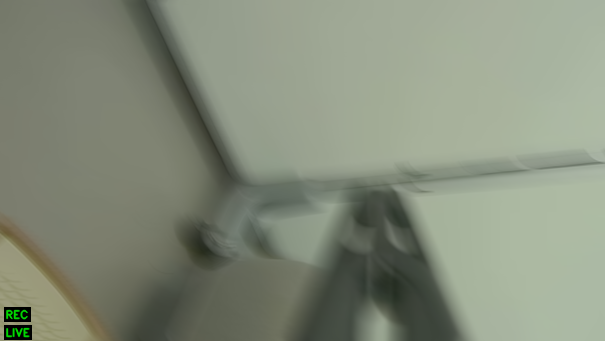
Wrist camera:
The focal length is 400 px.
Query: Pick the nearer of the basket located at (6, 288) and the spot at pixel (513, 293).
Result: the basket located at (6, 288)
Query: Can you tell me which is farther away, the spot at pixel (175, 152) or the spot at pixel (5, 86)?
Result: the spot at pixel (175, 152)
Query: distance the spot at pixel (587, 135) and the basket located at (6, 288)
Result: 37.9 inches
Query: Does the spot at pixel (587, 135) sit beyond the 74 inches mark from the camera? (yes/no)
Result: no
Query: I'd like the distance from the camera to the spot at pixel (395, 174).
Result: 35.5 inches
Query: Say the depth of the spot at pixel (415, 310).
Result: 2.7 inches
